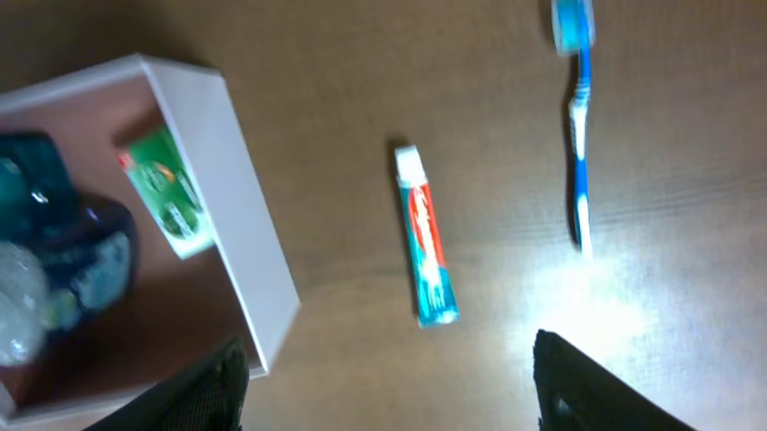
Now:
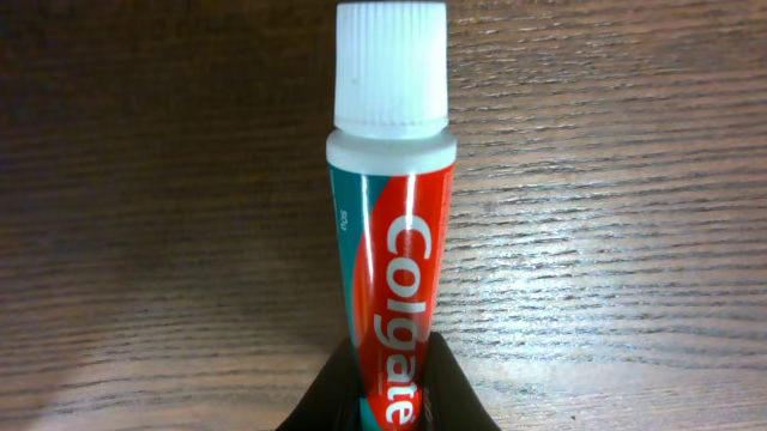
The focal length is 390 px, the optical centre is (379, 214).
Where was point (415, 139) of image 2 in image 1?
[417, 178]
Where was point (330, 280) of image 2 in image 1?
[402, 223]
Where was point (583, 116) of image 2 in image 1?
[464, 165]
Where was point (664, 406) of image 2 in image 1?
[529, 261]
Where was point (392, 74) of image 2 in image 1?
[410, 165]
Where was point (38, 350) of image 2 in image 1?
[318, 256]
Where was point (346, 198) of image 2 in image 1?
[404, 194]
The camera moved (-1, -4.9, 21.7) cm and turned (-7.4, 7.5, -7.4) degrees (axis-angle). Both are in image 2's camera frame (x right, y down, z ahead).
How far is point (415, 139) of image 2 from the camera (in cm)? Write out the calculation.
Same point in image 1: (417, 178)
Lens distortion: small
Without the rotation = (417, 178) rotated by (7.4, -7.5, 7.4) degrees = (374, 129)
Shift in x = 374 - 415 = -41 px
Pixels from centre = 374 - 379 = -5 px
Depth = (focal length × move right - pixels from centre × move ahead) / shift = (390 × (-1) - (-5) × 21.7) / (-41) = (-390 - (-108.5)) / (-41) = -281.5 / (-41) = 6.9 cm
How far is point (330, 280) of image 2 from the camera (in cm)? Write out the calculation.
Same point in image 1: (402, 223)
Lens distortion: small
Without the rotation = (402, 223) rotated by (7.4, -7.5, 7.4) degrees = (353, 172)
Shift in y = 172 - 280 = -108 px
Pixels from centre = 172 - 214 = -42 px
Depth = (focal length × move down - pixels from centre × move ahead) / shift = (390 × (-4.9) - (-42) × 21.7) / (-108) = (-1911 - (-911.4)) / (-108) = -999.6 / (-108) = 9.3 cm
